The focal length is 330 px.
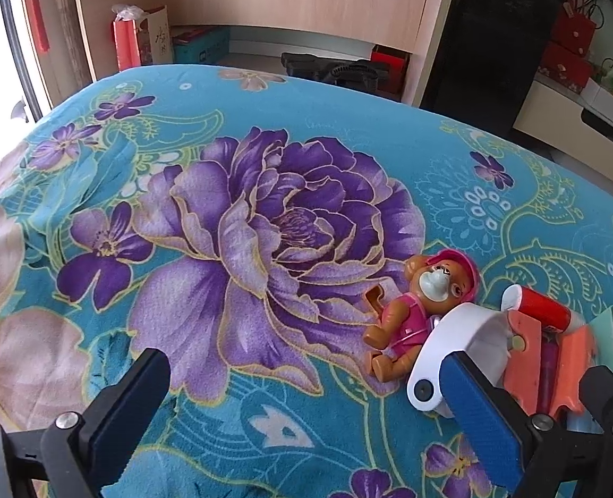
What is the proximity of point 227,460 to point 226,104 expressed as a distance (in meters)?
0.288

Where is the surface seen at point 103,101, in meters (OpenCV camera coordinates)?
(-0.224, -0.165, 0.284)

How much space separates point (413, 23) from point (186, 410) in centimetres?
135.5

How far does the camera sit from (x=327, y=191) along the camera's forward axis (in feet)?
0.733

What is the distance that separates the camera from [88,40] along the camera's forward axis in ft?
2.786

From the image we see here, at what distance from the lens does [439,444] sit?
0.424ft

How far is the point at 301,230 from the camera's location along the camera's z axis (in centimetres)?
20.1

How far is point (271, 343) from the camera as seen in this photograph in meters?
0.156

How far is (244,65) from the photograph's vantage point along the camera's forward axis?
1336 millimetres

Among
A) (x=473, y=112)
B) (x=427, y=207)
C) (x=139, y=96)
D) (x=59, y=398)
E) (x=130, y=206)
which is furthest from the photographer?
(x=473, y=112)

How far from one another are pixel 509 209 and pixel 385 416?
0.195 meters

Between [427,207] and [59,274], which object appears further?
[427,207]

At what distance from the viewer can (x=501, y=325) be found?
0.133m

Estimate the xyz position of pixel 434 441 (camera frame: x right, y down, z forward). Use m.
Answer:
(0.063, 0.094, 0.130)

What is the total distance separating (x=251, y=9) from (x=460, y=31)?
83.8 centimetres

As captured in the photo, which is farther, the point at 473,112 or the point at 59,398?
the point at 473,112

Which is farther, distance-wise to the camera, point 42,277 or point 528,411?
point 42,277

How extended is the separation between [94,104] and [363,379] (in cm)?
36.9

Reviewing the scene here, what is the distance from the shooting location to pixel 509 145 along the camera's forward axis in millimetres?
289

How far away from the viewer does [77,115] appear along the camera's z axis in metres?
0.267

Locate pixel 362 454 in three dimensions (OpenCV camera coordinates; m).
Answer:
(0.026, 0.092, 0.125)

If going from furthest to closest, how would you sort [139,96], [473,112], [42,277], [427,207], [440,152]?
1. [473,112]
2. [139,96]
3. [440,152]
4. [427,207]
5. [42,277]

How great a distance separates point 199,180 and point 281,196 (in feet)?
0.196
